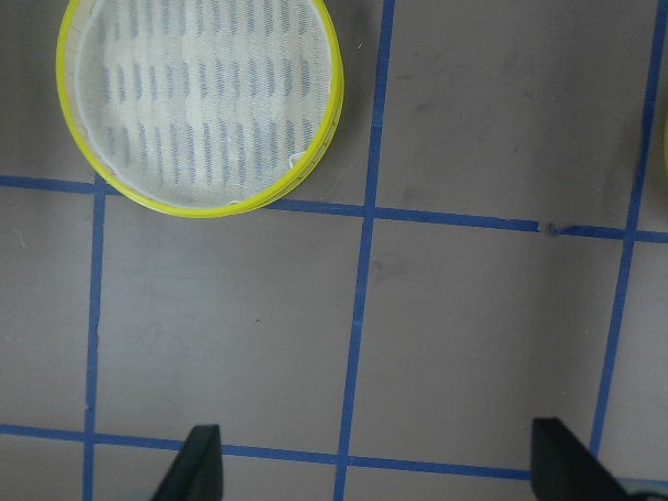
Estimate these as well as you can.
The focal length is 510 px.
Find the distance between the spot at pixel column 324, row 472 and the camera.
0.50 m
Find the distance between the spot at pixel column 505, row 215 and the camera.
0.46 m
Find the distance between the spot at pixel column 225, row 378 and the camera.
0.48 m
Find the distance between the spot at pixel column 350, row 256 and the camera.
0.47 m
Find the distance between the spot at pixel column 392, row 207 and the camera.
0.46 m
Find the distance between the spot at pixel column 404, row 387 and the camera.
0.48 m
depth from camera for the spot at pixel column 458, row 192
0.46 m
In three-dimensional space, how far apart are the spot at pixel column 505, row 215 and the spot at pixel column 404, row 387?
0.19 m
